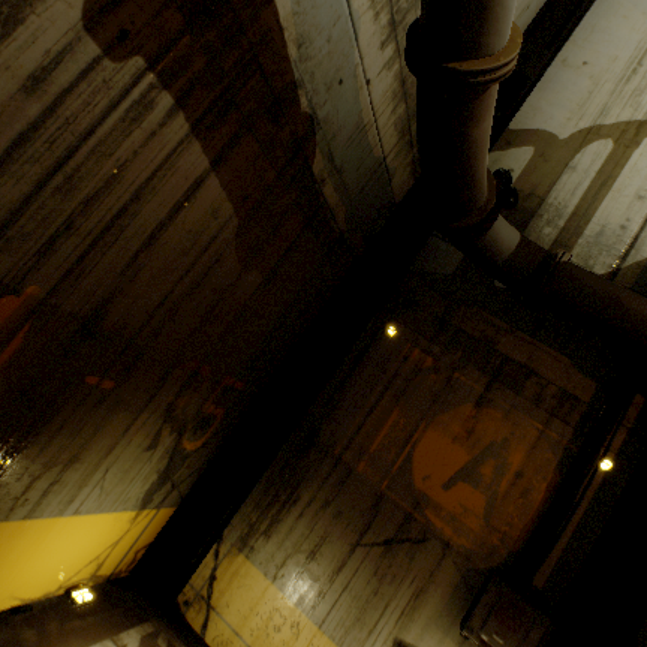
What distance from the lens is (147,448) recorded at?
415 cm

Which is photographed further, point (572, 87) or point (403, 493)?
point (572, 87)

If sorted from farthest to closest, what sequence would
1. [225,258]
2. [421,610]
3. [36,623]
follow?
[421,610]
[36,623]
[225,258]

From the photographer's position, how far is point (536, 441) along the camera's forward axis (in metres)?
4.64

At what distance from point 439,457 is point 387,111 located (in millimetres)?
3394

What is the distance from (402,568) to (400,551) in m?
0.14

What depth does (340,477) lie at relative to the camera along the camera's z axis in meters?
5.05

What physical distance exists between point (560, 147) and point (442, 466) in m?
3.97

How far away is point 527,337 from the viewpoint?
495 centimetres

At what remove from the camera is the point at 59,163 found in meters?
2.26

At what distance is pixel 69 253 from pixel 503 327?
4.12 meters

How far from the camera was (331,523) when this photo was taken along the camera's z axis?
494cm

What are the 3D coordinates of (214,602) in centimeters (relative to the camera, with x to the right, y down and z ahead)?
(-106, 275, 502)

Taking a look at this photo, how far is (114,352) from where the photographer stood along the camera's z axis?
3233 mm

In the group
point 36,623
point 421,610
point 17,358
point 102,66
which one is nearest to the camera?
point 102,66

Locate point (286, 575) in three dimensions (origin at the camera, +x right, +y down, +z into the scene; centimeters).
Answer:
(-34, 246, 491)

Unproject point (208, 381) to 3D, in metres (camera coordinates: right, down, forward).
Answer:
(-1.00, 0.49, 4.35)

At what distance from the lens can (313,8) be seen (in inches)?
115

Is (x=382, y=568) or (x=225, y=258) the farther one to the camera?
(x=382, y=568)

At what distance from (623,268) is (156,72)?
4.80 m

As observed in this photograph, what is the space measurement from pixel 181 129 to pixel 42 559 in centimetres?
333

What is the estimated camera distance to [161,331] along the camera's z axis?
3.48m

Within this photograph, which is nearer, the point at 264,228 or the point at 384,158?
the point at 264,228
